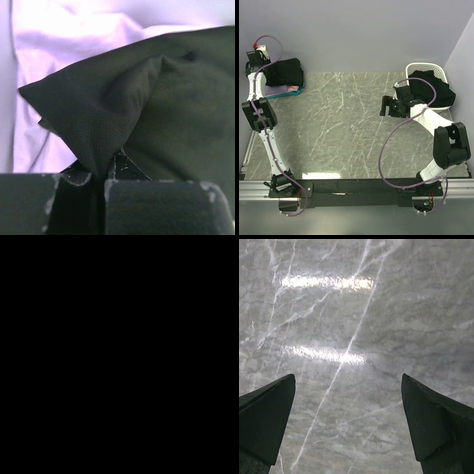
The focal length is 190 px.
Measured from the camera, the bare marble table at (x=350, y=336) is 215 millimetres away.
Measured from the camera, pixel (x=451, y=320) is 183 millimetres away.
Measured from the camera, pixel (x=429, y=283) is 179 millimetres away.
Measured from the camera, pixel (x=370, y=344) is 212 millimetres away.
